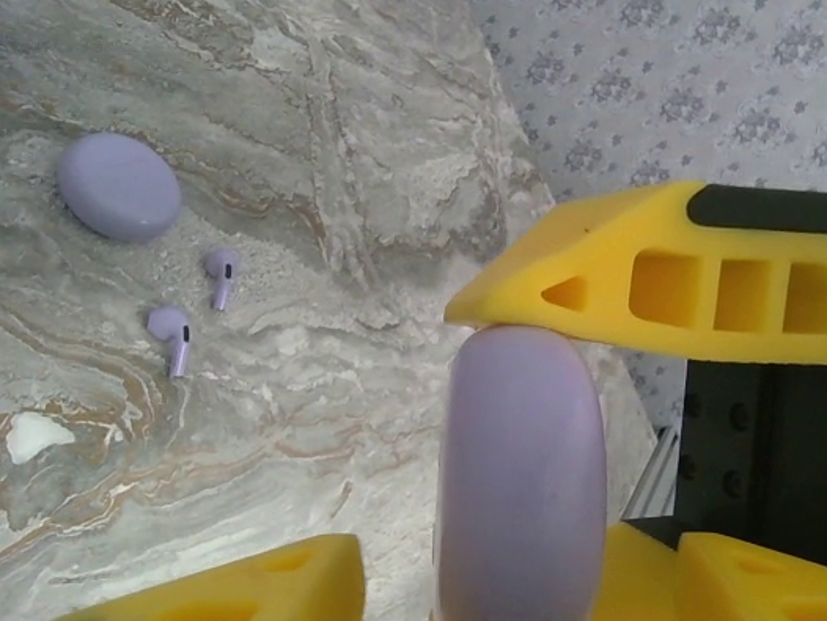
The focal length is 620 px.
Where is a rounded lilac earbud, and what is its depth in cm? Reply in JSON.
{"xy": [165, 323], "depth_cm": 28.0}
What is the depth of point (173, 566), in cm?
25.9
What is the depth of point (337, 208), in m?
0.414
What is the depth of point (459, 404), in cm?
7.8
